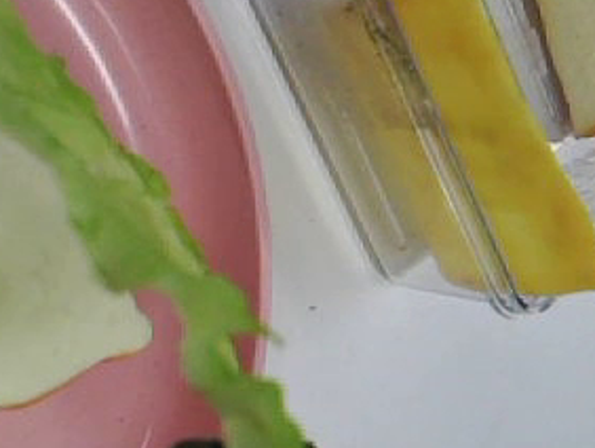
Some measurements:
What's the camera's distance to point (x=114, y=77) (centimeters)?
Somewhere near 23.4 cm.
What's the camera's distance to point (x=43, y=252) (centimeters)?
Somewhere near 20.7 cm.
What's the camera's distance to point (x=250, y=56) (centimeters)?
Somewhere near 27.2 cm.
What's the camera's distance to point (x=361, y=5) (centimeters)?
Somewhere near 23.7 cm.
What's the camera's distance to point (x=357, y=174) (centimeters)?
Somewhere near 28.1 cm.
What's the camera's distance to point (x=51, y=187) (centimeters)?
Somewhere near 20.9 cm.
